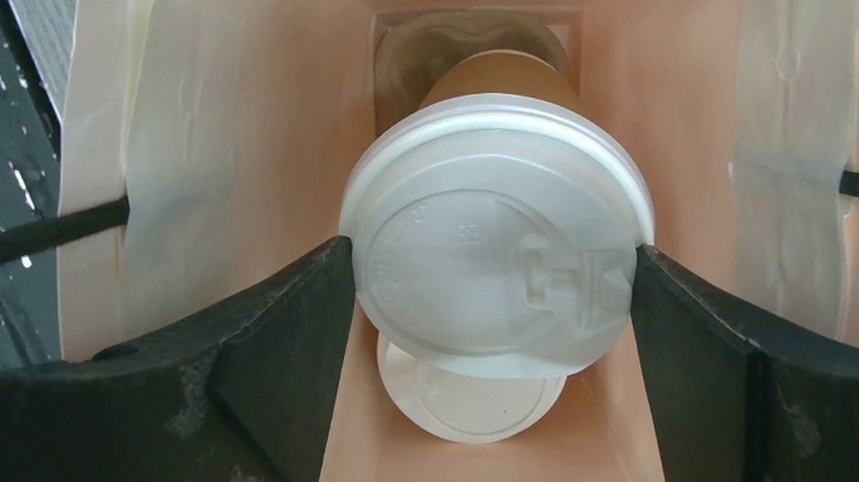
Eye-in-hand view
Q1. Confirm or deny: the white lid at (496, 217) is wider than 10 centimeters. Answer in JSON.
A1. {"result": false}

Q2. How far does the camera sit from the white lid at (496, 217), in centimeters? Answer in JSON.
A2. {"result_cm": 13.2}

